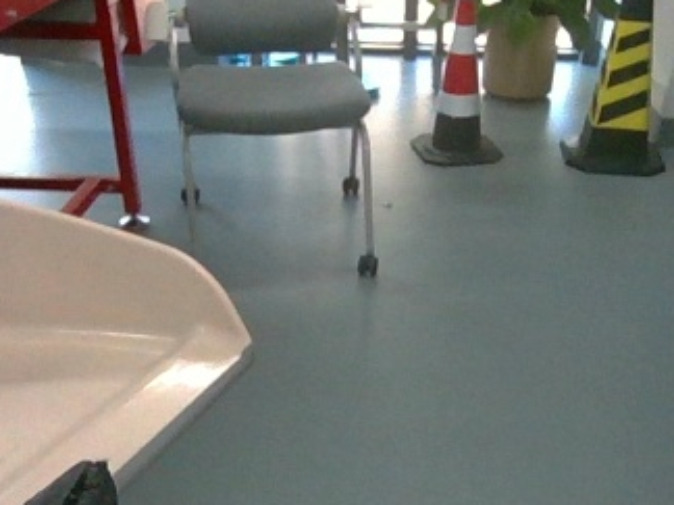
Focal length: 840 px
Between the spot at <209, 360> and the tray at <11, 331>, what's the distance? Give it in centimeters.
7.9

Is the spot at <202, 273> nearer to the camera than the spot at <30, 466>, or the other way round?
spot at <30, 466>

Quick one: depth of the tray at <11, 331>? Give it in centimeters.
29.4

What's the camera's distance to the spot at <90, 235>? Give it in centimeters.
29.2

